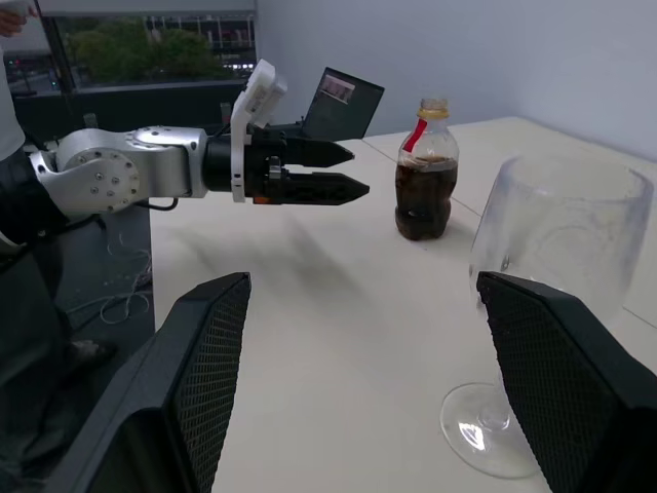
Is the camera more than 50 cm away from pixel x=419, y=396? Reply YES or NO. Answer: NO
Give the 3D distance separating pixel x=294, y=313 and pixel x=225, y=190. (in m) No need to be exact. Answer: Around 0.13 m
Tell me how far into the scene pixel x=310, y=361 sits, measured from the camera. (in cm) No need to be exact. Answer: Around 32 cm
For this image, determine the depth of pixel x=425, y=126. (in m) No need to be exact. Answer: Around 0.41 m
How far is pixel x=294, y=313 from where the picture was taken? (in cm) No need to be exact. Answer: Around 36 cm
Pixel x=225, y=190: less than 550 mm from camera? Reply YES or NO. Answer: YES
